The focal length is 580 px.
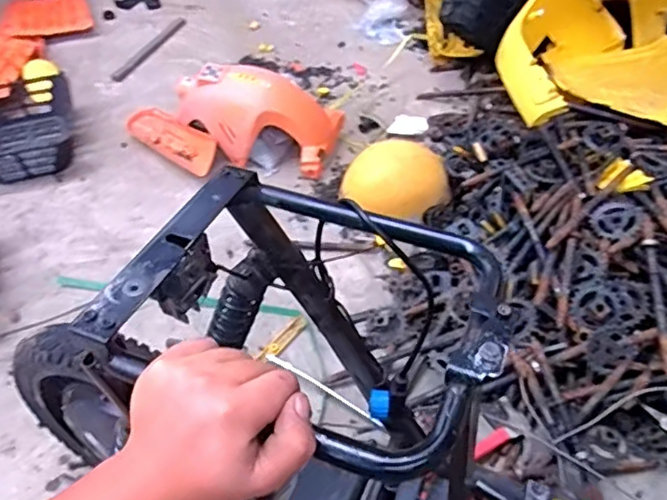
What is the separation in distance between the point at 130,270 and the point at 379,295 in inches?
34.82

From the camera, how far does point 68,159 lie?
1681 mm

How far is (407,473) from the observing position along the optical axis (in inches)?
13.70

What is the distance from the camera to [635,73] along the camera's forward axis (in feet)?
4.970

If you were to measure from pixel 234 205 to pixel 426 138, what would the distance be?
1.227 metres

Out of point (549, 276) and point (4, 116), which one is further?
point (4, 116)

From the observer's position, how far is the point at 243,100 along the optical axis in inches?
58.67

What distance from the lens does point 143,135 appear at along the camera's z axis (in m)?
1.725

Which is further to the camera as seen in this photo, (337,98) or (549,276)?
(337,98)

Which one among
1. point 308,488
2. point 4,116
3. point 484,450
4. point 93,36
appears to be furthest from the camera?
point 93,36

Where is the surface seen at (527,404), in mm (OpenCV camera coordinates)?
(356, 284, 1064)

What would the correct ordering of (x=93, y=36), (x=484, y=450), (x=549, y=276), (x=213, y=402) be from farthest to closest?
(x=93, y=36) → (x=549, y=276) → (x=484, y=450) → (x=213, y=402)

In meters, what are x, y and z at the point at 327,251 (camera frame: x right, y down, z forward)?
(-0.015, 0.004, 1.409)

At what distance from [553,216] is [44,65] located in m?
1.543

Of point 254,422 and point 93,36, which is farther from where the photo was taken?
point 93,36

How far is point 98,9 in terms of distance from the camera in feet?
7.561

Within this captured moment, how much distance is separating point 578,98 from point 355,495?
119.0cm

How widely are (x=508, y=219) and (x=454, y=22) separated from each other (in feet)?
2.657

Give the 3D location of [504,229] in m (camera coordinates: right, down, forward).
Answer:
(0.367, -0.045, 1.246)

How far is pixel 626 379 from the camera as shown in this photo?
41.01 inches

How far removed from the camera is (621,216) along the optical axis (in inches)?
45.19

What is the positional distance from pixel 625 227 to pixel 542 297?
21.2cm

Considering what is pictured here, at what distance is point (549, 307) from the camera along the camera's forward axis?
1.109 meters
